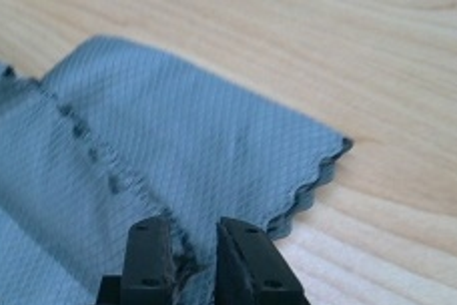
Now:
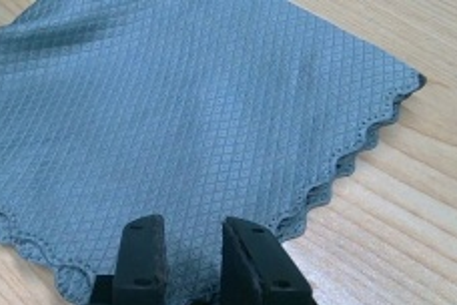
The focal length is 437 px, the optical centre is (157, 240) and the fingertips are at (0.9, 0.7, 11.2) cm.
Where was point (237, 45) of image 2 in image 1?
[182, 123]
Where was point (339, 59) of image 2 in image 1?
[270, 129]
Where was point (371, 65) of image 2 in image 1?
[298, 133]
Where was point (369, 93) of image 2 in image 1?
[297, 158]
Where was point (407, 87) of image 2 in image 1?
[332, 150]
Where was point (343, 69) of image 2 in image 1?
[274, 138]
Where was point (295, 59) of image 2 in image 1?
[232, 132]
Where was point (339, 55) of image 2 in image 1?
[270, 125]
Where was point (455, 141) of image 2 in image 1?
[388, 194]
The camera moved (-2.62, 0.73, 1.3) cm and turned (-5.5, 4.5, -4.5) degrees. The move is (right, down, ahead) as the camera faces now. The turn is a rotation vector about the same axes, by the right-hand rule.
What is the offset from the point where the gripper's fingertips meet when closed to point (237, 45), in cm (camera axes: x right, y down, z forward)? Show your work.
Same point in image 1: (182, 123)
Lens distortion: small
With the camera's turn undone = (182, 123) rotated by (5.5, -4.5, 4.5) degrees = (159, 78)
Parallax in x = 159 - 237 = -78 px
Pixels from centre = 159 - 157 = 2 px
Depth = (focal length * move right - pixels from centre * move ahead) / parallax = (437 * (-2.62) - 2 * 1.3) / (-78) = (-1144.94 - 2.6) / (-78) = -1147.54 / (-78) = 14.7 cm
Right of the camera = (x - centre x) * depth / focal length = (237 - 157) * 14.7 / 437 = 2.7 cm
Down from the camera = (y - centre y) * depth / focal length = (45 - 240) * 14.7 / 437 = -6.6 cm
Offset = (right, down, depth) - fingertips = (2.7, -6.6, 14.7) - (0.9, 0.7, 11.2) = (1.8, -7.3, 3.5) cm
Between the fingers? no
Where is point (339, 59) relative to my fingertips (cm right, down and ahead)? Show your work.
Same point in image 1: (270, 129)
Lens distortion: small
With the camera's turn undone = (270, 129) rotated by (5.5, -4.5, 4.5) degrees = (247, 94)
Parallax in x = 247 - 339 = -92 px
Pixels from centre = 247 - 157 = 90 px
Depth = (focal length * move right - pixels from centre * move ahead) / parallax = (437 * (-2.62) - 90 * 1.3) / (-92) = (-1144.94 - 117) / (-92) = -1261.94 / (-92) = 13.7 cm
Right of the camera = (x - centre x) * depth / focal length = (339 - 157) * 13.7 / 437 = 5.7 cm
Down from the camera = (y - centre y) * depth / focal length = (59 - 240) * 13.7 / 437 = -5.7 cm
Offset = (right, down, depth) - fingertips = (5.7, -5.7, 13.7) - (0.9, 0.7, 11.2) = (4.8, -6.4, 2.5) cm
Between the fingers? no
